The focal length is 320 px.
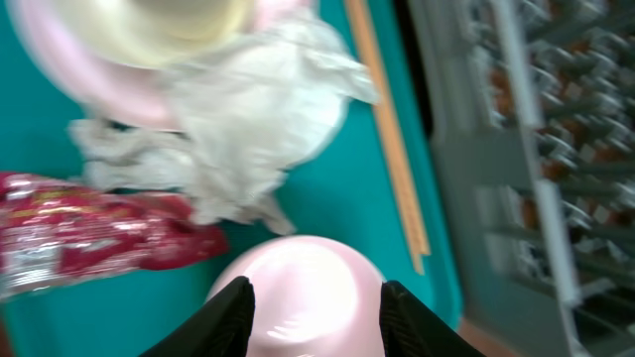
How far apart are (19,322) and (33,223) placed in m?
0.078

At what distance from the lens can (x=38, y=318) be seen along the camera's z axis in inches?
8.50

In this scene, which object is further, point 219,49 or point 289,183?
point 289,183

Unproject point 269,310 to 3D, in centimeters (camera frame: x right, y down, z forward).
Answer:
(-3.0, 8.1, 19.8)

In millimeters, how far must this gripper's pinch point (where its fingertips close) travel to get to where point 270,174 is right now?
105

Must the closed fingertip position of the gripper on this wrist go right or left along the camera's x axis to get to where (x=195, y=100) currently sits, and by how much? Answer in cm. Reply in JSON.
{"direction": "left", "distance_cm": 7.0}

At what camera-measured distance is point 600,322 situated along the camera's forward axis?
0.758 feet

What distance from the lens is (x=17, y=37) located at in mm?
213

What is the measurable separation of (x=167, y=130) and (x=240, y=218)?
0.074 m

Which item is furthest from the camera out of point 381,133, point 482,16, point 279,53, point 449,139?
point 381,133

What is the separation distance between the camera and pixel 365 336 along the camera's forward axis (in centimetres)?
20.2

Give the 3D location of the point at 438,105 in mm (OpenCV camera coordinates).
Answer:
(83, -51, 224)

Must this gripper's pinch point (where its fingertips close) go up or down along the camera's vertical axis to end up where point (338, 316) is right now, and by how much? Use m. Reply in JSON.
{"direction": "down", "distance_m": 0.053}

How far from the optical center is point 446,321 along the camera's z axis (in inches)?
9.90

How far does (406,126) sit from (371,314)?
13.7 cm

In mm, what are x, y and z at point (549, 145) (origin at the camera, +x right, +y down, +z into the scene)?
(179, -27, 248)

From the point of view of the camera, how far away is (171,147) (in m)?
0.203

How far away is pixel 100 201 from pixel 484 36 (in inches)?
9.49

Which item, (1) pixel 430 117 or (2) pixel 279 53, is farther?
(1) pixel 430 117

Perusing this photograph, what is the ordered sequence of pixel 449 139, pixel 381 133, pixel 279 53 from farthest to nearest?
1. pixel 381 133
2. pixel 449 139
3. pixel 279 53

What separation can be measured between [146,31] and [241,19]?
0.064 m

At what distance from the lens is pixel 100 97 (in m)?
0.207

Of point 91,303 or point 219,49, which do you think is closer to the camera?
point 219,49

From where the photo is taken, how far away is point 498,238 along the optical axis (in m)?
0.203

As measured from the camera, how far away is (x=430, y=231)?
0.250 m

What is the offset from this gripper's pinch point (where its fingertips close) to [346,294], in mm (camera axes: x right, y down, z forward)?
(19, 39, 108)

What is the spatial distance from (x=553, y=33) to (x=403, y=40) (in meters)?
0.119
